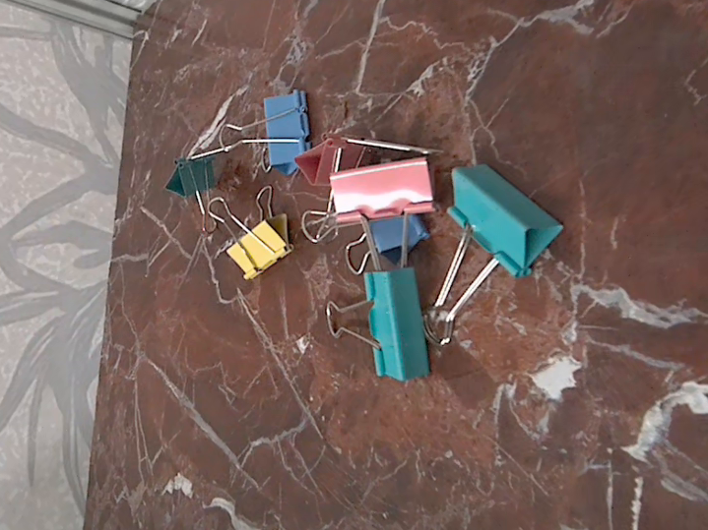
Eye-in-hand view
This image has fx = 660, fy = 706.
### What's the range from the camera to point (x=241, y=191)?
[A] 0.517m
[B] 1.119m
A

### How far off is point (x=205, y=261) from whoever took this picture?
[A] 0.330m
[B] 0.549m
B

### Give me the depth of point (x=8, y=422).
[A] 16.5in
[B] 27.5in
B

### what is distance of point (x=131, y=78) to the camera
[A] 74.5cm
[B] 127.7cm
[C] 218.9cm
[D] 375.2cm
A

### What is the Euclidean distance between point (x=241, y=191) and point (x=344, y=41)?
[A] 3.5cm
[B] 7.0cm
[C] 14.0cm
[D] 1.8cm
C

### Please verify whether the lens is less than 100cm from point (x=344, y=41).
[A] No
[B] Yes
B

